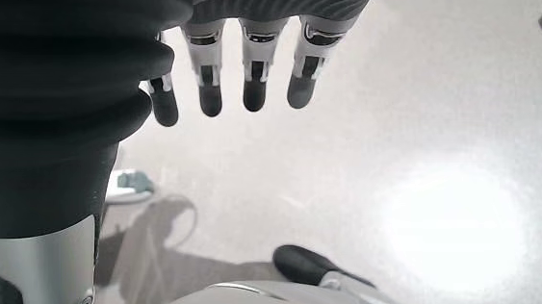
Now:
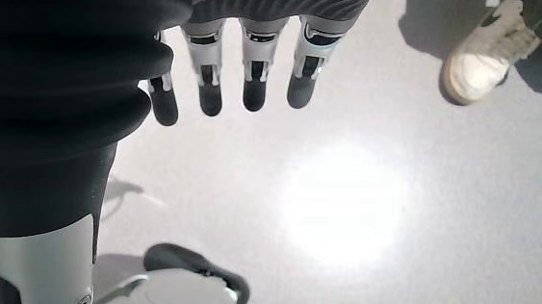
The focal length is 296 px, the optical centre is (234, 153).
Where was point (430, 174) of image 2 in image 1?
out of view
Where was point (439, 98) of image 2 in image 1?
out of view
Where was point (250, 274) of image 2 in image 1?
[378, 281]
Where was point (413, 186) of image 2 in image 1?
out of view
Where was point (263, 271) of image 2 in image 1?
[391, 278]
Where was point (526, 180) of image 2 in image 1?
out of view
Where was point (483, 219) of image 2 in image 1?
out of view
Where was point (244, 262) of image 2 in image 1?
[369, 267]
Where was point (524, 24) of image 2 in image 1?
out of view
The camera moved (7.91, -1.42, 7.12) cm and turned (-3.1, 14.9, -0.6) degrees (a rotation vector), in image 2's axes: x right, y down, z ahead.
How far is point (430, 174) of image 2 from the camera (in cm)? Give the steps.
Same point in image 1: out of view, so can't triangulate
Depth: about 53.7 cm
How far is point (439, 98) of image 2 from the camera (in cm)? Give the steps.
Same point in image 1: out of view, so can't triangulate
Depth: about 55.0 cm
